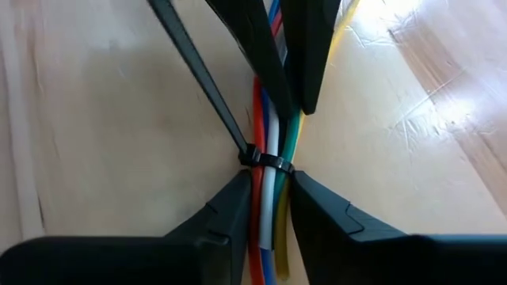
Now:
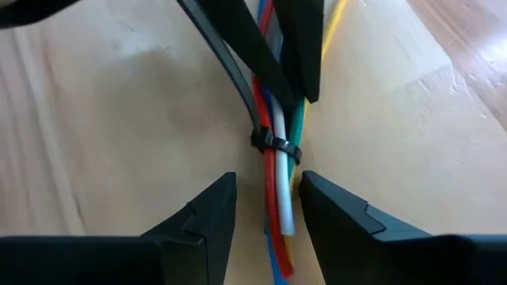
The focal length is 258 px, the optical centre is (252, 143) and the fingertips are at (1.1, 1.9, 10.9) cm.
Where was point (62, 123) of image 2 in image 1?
[36, 115]
